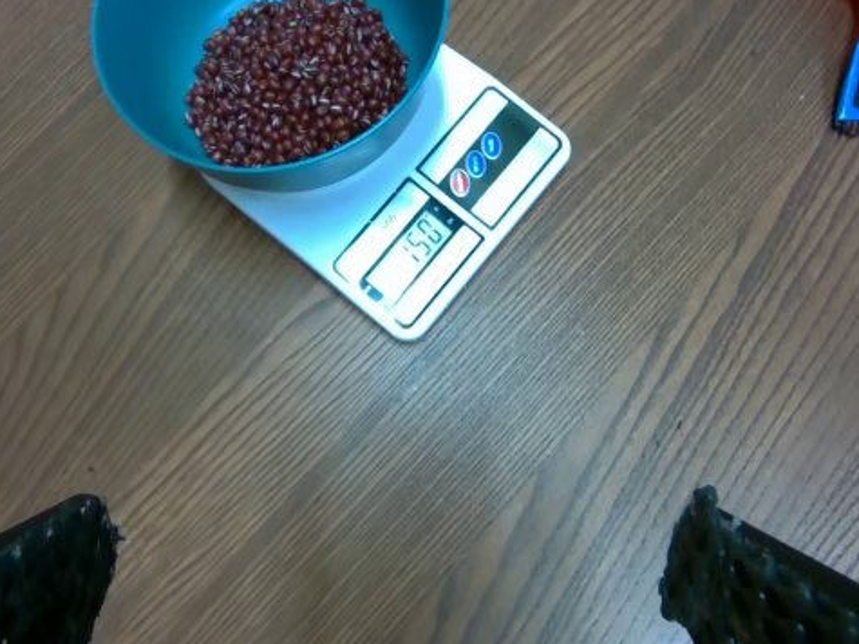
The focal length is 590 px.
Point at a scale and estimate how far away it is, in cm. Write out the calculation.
Position in the image: (395, 230)
Opposite edges: (309, 264), (474, 65)
Size in the image = √((474 − 309)² + (264 − 65)²) = 259 px
Physical size ≈ 15.0 cm
Depth = focal length × physical size ÷ size in the image = 590 × 15.0 ÷ 259 = 34.2 cm
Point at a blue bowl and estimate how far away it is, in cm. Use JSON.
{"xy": [151, 28], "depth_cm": 29.9}
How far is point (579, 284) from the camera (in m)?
0.333
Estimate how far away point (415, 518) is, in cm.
31.5
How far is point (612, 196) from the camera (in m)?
0.342
